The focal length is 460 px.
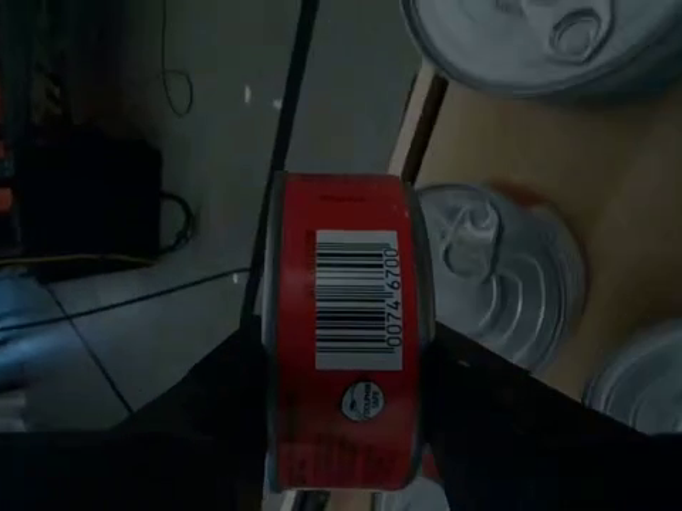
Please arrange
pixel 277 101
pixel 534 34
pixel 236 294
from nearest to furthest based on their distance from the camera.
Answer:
pixel 534 34, pixel 277 101, pixel 236 294

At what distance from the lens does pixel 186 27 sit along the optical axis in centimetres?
183.7

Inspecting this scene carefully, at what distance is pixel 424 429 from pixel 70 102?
272.7 centimetres

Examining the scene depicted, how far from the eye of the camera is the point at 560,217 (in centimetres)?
18.0

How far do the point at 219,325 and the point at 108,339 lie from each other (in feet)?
4.156

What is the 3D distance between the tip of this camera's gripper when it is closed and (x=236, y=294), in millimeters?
1877

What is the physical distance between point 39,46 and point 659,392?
2.743m

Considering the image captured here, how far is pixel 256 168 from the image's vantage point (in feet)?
5.513

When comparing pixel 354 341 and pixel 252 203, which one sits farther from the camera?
pixel 252 203

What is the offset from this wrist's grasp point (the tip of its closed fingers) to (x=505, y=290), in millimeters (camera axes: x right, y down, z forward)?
(55, -8, 58)

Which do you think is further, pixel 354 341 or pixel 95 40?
pixel 95 40

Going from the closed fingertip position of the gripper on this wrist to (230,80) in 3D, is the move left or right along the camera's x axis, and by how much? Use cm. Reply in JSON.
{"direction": "left", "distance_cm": 41.7}

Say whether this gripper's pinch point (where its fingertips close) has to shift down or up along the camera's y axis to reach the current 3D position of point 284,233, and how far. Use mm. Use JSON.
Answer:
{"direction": "up", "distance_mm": 25}

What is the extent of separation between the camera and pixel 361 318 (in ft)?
0.290

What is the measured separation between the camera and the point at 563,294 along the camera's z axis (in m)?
0.169

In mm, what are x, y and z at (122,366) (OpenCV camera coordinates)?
(-1366, 698, 2781)

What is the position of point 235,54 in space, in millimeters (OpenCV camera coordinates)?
(-388, -734, 1658)

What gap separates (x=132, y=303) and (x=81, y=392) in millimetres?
1310

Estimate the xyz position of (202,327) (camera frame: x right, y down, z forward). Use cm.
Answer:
(-65.8, 34.0, 213.8)

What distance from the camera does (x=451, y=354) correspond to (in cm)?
8.5

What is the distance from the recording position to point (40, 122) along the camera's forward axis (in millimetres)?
2162

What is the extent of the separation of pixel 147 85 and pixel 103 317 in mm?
1570

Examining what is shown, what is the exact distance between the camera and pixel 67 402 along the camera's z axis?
3538mm

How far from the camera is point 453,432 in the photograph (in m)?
0.082

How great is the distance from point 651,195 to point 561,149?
34 millimetres

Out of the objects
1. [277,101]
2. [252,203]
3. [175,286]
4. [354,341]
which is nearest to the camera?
[354,341]

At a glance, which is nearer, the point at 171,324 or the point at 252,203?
the point at 252,203
